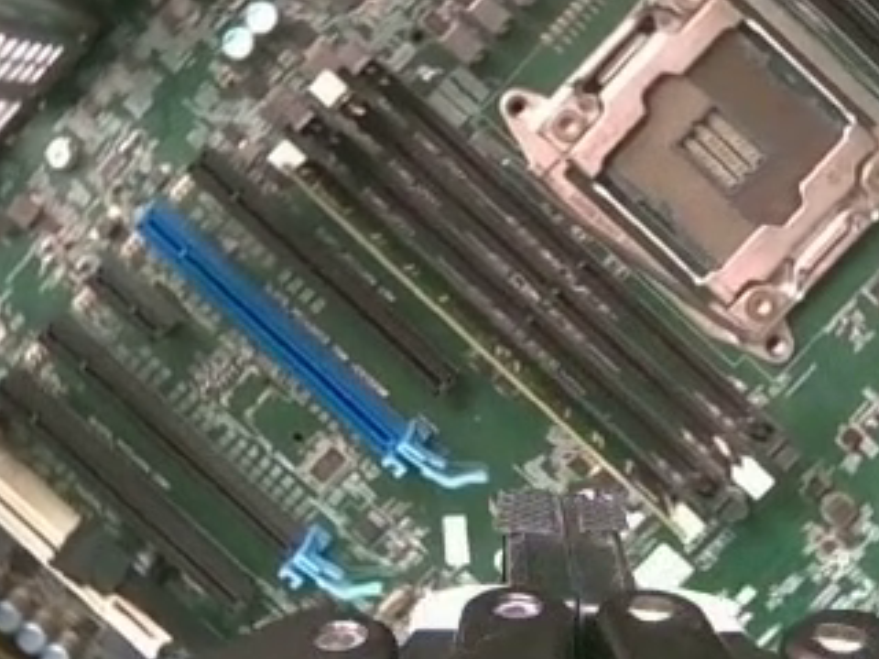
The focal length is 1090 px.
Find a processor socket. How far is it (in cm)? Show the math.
Location: (712, 141)
Opposite edges: (602, 42), (840, 258)
Size in pixels = sqrt((840 - 602)**2 + (258 - 42)**2) = 321 px
Physical size ~ 8.5 cm
Depth = focal length * physical size / size in pixels = 1090 * 8.5 / 321 = 28.9 cm
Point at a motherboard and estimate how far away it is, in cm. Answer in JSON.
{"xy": [578, 119], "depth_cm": 28.5}
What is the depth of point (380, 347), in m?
0.296
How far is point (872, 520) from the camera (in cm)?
29.7
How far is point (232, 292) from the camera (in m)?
0.287
